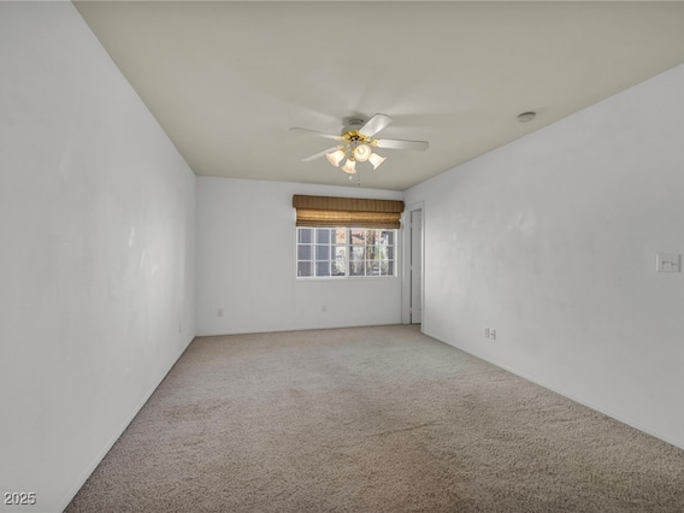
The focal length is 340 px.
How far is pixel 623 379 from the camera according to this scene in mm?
2482

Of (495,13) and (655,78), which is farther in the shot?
(655,78)

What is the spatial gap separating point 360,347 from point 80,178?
3.62 m

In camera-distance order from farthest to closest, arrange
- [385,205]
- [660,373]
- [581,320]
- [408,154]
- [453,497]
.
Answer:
1. [385,205]
2. [408,154]
3. [581,320]
4. [660,373]
5. [453,497]

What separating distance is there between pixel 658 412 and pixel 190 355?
175 inches

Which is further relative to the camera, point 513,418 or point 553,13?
point 513,418

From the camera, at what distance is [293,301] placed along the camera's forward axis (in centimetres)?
568

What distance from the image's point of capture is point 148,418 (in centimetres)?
259

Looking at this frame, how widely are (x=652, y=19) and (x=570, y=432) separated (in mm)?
2532

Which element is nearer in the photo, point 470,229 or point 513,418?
point 513,418

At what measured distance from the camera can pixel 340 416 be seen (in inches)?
103

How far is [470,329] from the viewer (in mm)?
4308

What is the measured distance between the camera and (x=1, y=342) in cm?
127

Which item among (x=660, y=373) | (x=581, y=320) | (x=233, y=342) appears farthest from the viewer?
(x=233, y=342)

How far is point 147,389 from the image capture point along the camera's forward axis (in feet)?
9.57

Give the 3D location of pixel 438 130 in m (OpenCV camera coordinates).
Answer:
(0.94, -1.21, 3.27)

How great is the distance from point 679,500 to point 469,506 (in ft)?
3.56

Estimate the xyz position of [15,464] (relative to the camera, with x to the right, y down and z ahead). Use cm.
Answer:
(-123, 78, 133)

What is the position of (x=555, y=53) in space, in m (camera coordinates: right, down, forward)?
(1.30, -1.23, 2.03)

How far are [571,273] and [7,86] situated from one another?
3.70 meters

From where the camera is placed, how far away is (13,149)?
133 centimetres

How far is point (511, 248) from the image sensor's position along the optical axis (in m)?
3.62

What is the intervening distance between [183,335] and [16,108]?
11.6ft
